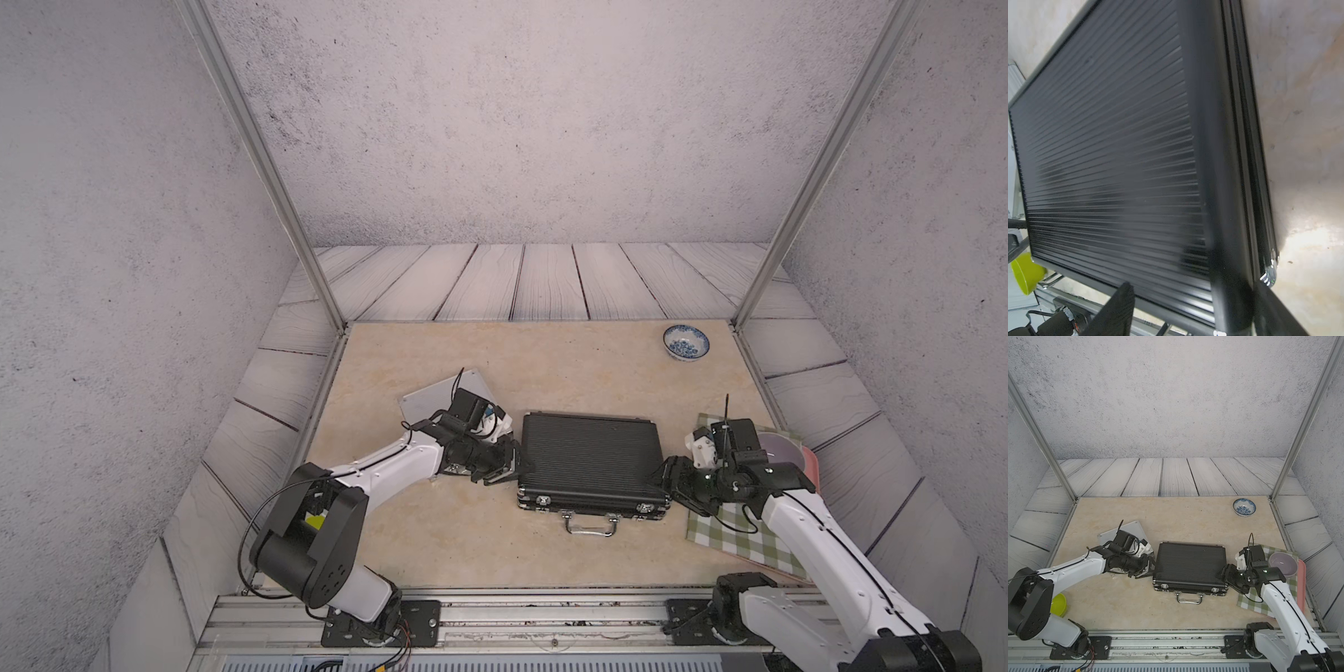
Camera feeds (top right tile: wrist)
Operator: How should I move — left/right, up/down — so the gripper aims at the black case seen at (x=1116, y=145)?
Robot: 2.1 inches to the left, 2.0 inches up
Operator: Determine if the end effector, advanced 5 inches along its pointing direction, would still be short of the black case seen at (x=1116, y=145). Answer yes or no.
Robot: no
